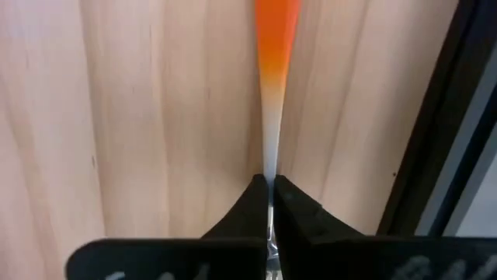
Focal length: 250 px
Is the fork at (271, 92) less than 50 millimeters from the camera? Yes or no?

no

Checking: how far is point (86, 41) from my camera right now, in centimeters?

9.1 centimeters

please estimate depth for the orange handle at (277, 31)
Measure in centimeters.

8.9 centimeters

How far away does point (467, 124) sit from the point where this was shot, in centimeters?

9.8 centimeters

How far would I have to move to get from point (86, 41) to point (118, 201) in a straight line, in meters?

0.069 meters

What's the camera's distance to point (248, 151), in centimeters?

11.2 centimeters

